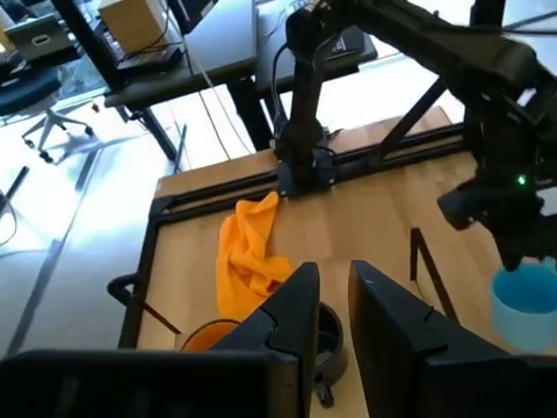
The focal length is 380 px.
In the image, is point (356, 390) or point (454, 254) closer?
point (356, 390)

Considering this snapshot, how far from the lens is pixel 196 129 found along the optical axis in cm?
269.0

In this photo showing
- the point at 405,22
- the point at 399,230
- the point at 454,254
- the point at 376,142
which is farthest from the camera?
the point at 376,142

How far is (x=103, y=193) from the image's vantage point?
8.327 ft

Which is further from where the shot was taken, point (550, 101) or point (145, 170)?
point (145, 170)

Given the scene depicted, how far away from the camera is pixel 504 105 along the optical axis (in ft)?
1.239

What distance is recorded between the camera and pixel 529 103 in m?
0.368

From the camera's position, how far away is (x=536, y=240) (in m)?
0.372

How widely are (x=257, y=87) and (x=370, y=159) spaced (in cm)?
45.2

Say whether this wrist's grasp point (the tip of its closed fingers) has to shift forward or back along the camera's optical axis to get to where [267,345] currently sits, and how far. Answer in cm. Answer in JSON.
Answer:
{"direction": "back", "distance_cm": 4.8}

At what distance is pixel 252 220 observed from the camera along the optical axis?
2.481 ft

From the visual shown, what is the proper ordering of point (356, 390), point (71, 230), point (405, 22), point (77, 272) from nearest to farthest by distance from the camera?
point (405, 22) → point (356, 390) → point (77, 272) → point (71, 230)

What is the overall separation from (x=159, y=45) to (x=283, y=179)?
659mm

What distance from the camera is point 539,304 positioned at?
0.462 metres

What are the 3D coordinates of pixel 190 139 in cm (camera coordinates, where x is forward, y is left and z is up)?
(263.1, 59.9, 47.5)

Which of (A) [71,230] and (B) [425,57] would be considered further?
(A) [71,230]

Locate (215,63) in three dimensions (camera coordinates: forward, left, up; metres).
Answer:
(1.050, 0.173, 0.402)

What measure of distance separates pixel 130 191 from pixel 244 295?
6.641 ft

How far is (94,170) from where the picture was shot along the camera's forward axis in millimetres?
2770

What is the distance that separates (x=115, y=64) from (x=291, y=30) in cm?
78.2

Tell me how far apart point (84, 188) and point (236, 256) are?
2.348 metres

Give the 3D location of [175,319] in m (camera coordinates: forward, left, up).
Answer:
(0.698, 0.188, -0.204)

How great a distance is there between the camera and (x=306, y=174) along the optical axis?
2.593ft

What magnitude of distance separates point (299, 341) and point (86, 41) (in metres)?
1.164

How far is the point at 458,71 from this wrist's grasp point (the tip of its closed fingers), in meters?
0.373

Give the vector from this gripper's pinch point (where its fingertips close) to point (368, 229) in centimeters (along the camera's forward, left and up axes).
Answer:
(59.5, -15.4, -1.8)

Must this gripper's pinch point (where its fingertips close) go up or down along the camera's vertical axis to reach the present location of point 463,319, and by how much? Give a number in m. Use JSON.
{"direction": "down", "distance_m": 0.148}
